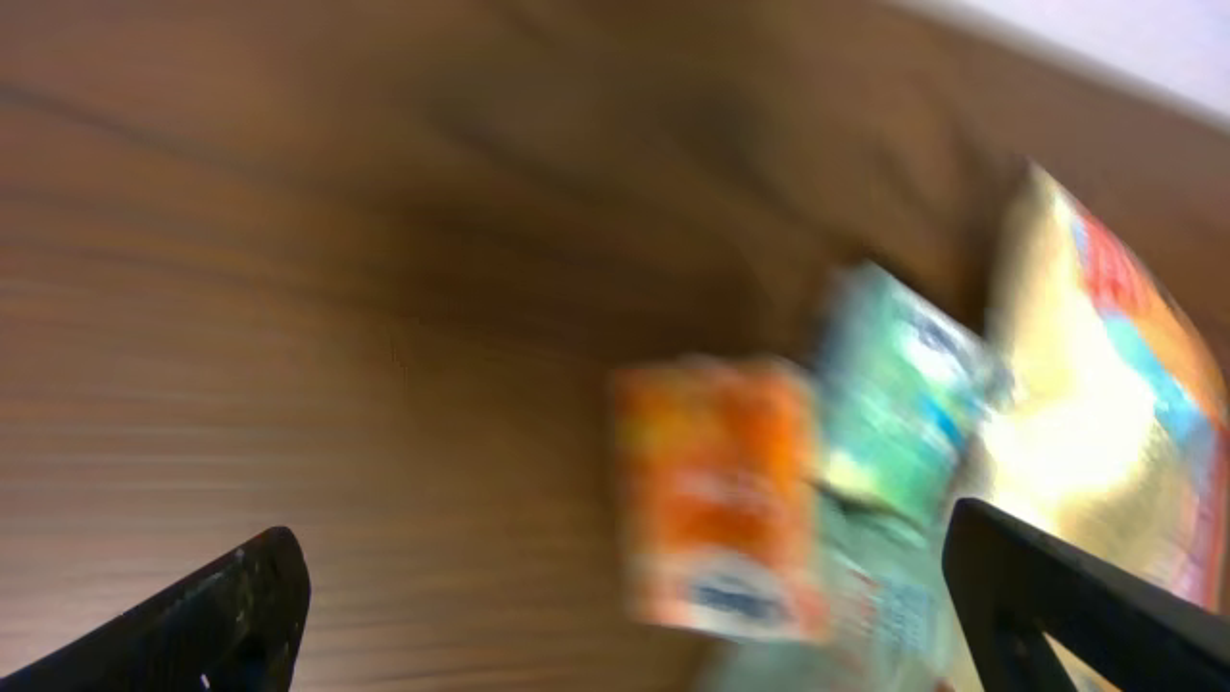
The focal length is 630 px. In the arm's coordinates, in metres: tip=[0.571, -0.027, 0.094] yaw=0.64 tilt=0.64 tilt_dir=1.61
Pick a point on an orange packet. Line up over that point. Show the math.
Orange packet: at (715, 416)
Going straight down, the gripper lands at: (481, 486)
Offset right in the picture: about 0.061 m
Offset up in the picture: about 0.022 m
Picture right, in the arm's axes = (cos(yaw), sin(yaw)) = (cos(0.64), sin(0.64)) = (0.802, 0.597)
Picture up, in the arm's axes = (-sin(yaw), cos(yaw)) = (-0.597, 0.802)
Move = offset right * picture right + offset up * picture up = 0.061 * (0.802, 0.597) + 0.022 * (-0.597, 0.802) = (0.036, 0.054) m
Target = tip + move = (0.571, -0.027) + (0.036, 0.054) = (0.607, 0.027) m
Length of the move = sqrt(0.036^2 + 0.054^2) = 0.065 m
Lined up already (within 0.02 m)? 0.065 >= 0.02, so no
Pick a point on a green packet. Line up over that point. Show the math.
Green packet: at (904, 371)
Going straight down, the gripper lands at: (481, 486)
Offset right in the picture: about 0.130 m
Offset up in the picture: about 0.036 m
Picture right, in the arm's axes = (cos(yaw), sin(yaw)) = (cos(0.64), sin(0.64)) = (0.802, 0.597)
Picture up, in the arm's axes = (-sin(yaw), cos(yaw)) = (-0.597, 0.802)
Move = offset right * picture right + offset up * picture up = 0.130 * (0.802, 0.597) + 0.036 * (-0.597, 0.802) = (0.083, 0.106) m
Target = tip + move = (0.571, -0.027) + (0.083, 0.106) = (0.654, 0.079) m
Length of the move = sqrt(0.083^2 + 0.106^2) = 0.135 m
Lined up already (within 0.02 m)? 0.135 >= 0.02, so no
